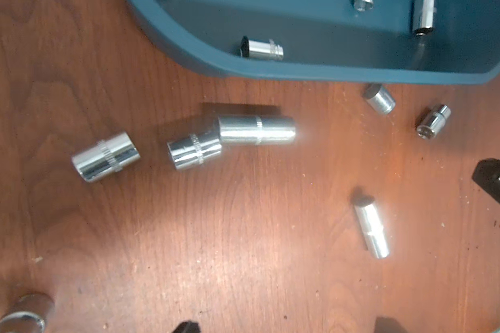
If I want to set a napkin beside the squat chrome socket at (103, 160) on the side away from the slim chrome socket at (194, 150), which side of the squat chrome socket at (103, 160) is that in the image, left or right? left
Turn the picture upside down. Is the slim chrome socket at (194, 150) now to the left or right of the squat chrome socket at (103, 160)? left
